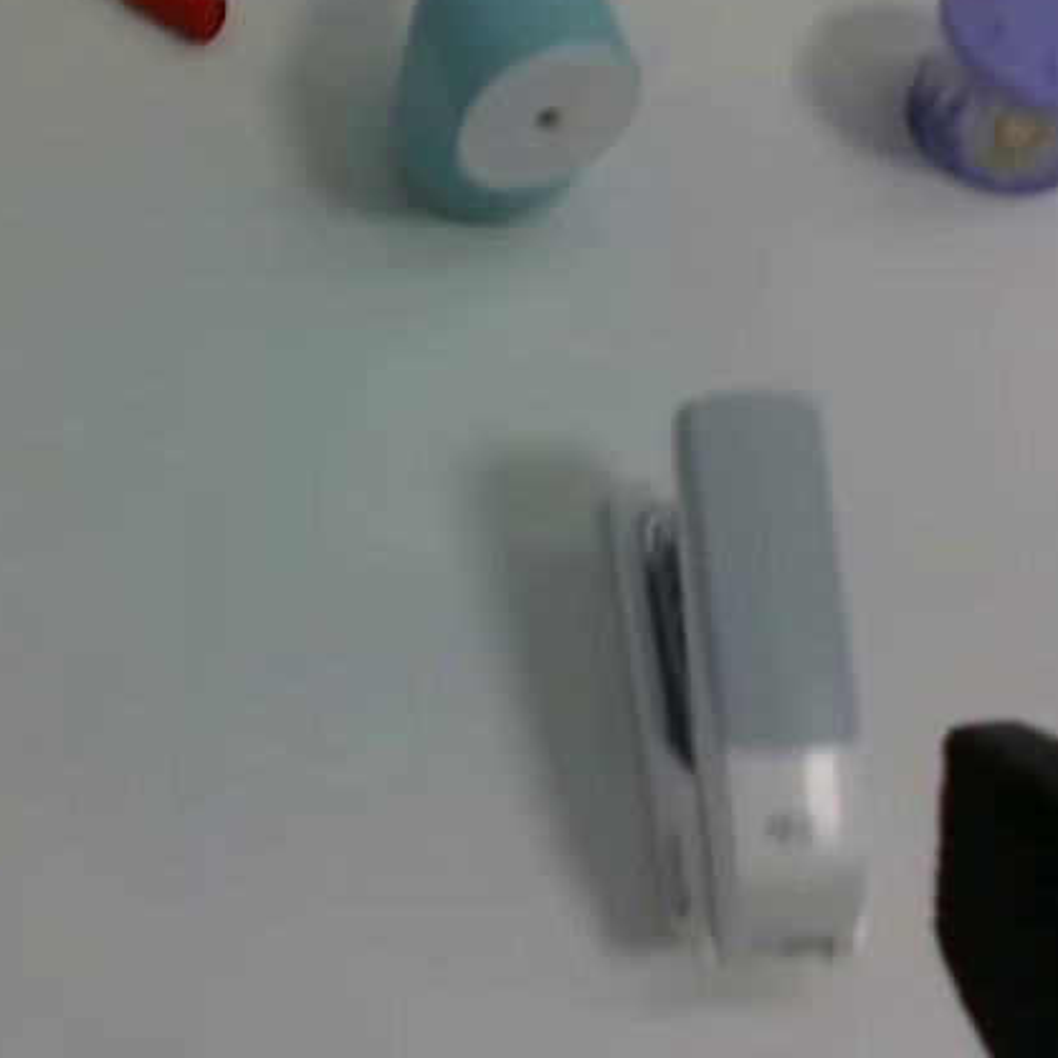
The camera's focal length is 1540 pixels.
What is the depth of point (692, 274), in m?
0.504
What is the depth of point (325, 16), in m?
0.557
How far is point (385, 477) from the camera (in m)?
0.461
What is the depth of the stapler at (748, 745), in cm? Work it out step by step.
Real size ≈ 13.5 cm
Opposite edges: (704, 400), (775, 955)
Apparent size = √((775 - 704)² + (955 - 400)²) = 560 px
Distance from the camera = focal length × real size / apparent size = 1540 × 13.5 / 560 = 37.1 cm
